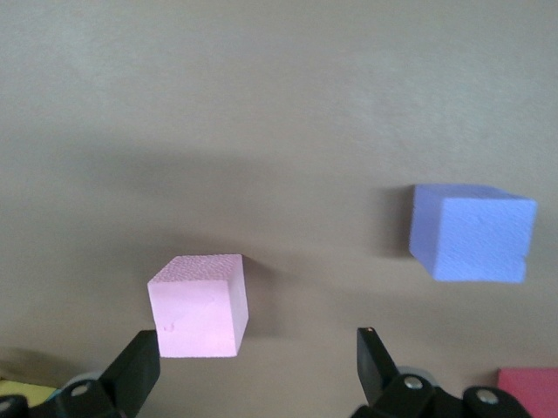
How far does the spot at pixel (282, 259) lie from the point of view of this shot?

That's 0.298 meters.

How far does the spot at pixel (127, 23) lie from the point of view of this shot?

That's 0.265 meters.

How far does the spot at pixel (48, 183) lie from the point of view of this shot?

That's 0.296 meters.

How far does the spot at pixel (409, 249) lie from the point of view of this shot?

That's 0.286 meters.

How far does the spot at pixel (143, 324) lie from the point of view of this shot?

That's 0.320 meters.

